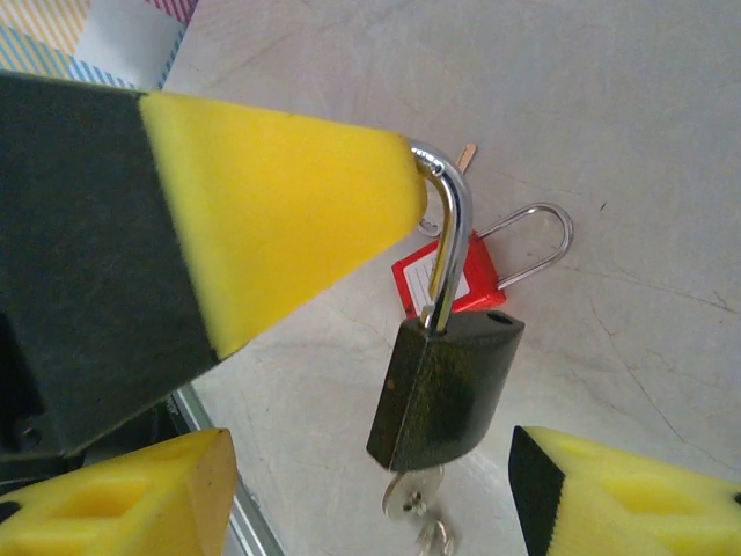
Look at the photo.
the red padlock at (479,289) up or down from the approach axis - Down
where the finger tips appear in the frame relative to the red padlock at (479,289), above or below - Below
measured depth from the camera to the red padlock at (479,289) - 20.5 centimeters
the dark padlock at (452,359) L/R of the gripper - Right
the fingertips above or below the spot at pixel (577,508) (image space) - Above
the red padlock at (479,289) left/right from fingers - Right by 5.0 centimeters
